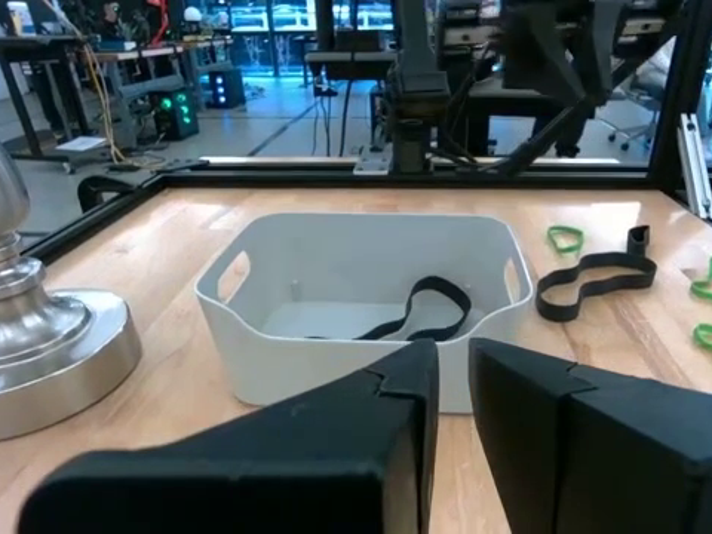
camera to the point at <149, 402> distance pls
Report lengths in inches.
12.6in
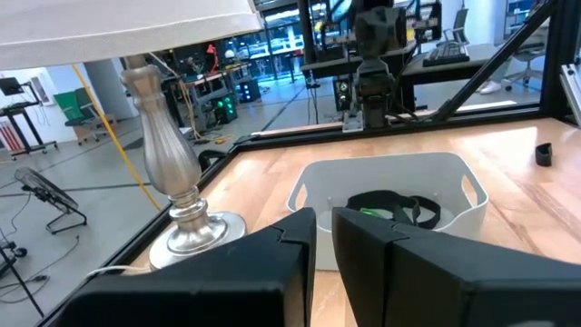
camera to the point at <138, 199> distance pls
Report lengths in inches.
107.4in
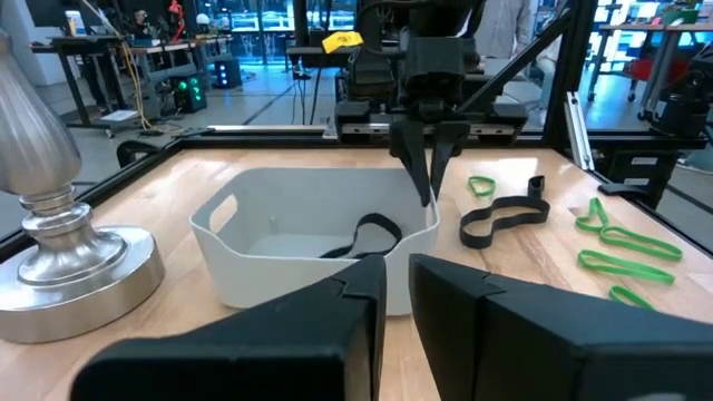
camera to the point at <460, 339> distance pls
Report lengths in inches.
2.8in
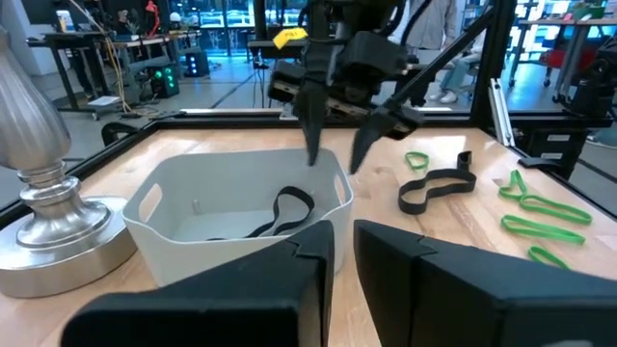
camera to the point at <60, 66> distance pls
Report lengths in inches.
136.9in
